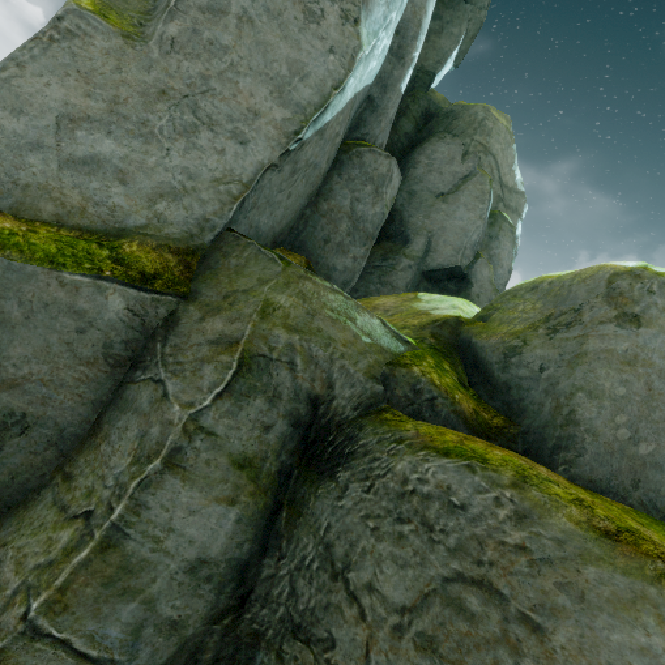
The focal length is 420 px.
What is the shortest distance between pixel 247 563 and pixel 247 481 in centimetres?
79

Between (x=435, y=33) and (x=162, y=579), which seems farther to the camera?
(x=435, y=33)

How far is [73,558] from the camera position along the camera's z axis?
10.4 feet

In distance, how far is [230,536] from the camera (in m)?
3.73

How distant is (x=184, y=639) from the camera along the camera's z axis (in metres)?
3.53

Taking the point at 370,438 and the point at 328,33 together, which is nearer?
the point at 370,438

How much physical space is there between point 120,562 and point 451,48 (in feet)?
50.2

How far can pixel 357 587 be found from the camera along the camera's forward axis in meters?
3.72

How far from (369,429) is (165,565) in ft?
7.04

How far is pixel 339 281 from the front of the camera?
348 inches

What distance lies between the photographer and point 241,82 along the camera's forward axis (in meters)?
5.81

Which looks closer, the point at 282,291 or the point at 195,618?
the point at 195,618

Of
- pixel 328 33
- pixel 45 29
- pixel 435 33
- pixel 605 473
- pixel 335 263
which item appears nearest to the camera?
pixel 605 473

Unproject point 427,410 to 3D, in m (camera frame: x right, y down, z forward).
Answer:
(0.97, 0.80, 4.41)

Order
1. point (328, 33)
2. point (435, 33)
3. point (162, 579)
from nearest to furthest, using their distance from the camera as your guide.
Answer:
1. point (162, 579)
2. point (328, 33)
3. point (435, 33)

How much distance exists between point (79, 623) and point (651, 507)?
4865mm

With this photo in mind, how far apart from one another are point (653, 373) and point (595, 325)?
65 cm

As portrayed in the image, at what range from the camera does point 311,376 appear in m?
4.39

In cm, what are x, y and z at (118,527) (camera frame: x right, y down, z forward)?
(-174, 158, 332)

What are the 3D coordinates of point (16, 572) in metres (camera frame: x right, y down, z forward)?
(-2.49, 1.89, 3.18)

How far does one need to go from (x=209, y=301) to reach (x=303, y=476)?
2128mm

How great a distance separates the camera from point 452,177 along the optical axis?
11.6 metres

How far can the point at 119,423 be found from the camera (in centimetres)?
397
